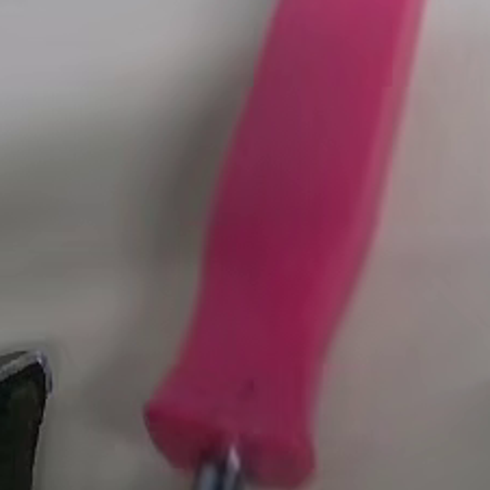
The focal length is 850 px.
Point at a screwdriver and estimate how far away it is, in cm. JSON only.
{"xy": [293, 215], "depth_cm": 9.5}
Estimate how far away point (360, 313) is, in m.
0.10
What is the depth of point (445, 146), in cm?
11.6
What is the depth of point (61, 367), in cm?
10.2
